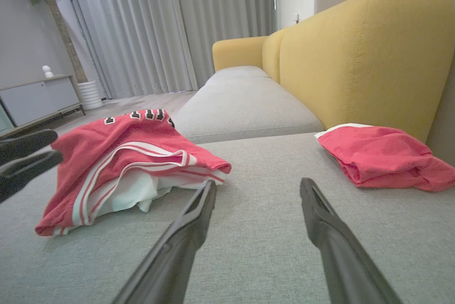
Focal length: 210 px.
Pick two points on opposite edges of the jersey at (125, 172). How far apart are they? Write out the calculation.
Actual size ≈ 12.0 cm
Opposite edges: (110, 117), (135, 205)
Size in the image = √((135 - 110)² + (205 - 117)²) = 91 px
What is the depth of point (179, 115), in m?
0.776
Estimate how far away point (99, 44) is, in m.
3.156
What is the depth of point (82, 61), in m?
2.995
